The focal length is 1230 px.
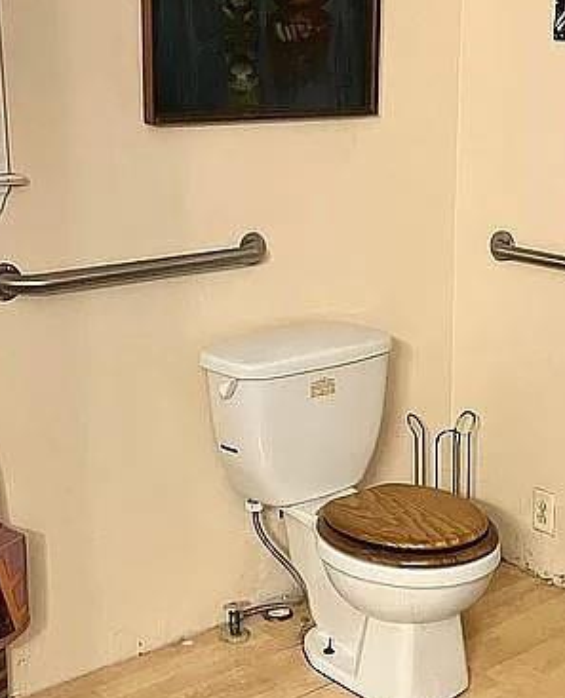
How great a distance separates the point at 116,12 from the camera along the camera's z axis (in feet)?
7.75

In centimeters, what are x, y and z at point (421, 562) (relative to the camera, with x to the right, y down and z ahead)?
(27, 41, 234)

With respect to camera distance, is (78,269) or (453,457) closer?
(78,269)

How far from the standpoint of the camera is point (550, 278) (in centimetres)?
286

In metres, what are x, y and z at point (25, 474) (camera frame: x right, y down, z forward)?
(-0.50, 0.24, 2.45)

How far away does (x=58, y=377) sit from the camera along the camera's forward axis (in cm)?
245

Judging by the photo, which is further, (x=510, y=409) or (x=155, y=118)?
(x=510, y=409)

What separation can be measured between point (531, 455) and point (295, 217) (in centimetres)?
84

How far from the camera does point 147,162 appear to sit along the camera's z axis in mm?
2475

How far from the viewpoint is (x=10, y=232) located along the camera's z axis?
2314mm

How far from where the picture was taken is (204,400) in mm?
2671

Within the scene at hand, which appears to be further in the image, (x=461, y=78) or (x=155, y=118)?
(x=461, y=78)

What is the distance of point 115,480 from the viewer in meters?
2.57

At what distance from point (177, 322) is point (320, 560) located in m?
0.58

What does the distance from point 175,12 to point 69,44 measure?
0.23 metres

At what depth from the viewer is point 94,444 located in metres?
2.53

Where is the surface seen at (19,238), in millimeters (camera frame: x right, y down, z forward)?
(-490, -207, 2331)

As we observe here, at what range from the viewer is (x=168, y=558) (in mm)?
2699

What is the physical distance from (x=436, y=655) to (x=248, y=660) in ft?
1.47

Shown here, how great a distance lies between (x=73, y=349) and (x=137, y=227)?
28 cm

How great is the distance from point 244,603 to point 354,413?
0.55 metres
